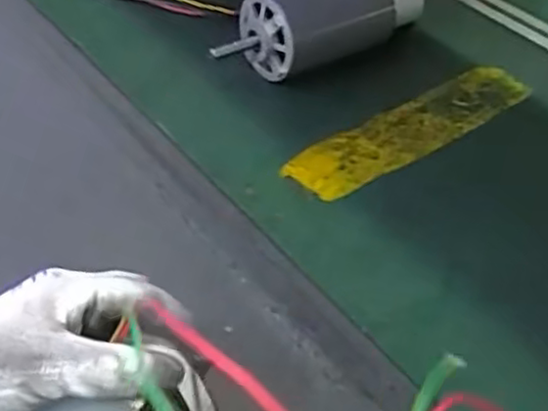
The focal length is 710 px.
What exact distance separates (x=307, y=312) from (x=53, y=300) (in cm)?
18.8

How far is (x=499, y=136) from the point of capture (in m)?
0.640

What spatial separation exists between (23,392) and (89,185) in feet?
0.857

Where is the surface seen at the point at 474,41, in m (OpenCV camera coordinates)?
(0.208, -0.171, 0.752)

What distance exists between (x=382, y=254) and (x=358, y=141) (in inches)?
5.62

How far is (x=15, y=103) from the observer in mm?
630

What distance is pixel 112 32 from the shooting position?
28.62 inches

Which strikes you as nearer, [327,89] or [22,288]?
[22,288]

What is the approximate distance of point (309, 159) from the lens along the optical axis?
1.960 feet

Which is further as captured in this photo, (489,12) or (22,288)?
(489,12)

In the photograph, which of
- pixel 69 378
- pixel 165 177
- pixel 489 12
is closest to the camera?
pixel 69 378

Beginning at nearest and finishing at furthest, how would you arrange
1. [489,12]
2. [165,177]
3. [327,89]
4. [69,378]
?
[69,378]
[165,177]
[327,89]
[489,12]

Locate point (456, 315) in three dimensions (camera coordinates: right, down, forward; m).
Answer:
(0.123, 0.074, 0.483)

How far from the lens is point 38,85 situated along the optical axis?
64.4cm

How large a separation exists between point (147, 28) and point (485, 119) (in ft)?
1.153

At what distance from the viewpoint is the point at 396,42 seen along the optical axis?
71.1cm

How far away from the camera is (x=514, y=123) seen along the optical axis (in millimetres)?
654

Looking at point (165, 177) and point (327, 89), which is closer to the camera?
point (165, 177)

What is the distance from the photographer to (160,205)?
54.3 cm

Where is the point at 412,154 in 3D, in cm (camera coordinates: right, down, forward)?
(12.0, -4.5, 62.4)

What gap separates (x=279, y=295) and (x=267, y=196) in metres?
0.102

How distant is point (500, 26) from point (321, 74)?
0.235 m

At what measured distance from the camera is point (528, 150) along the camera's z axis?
60.9cm
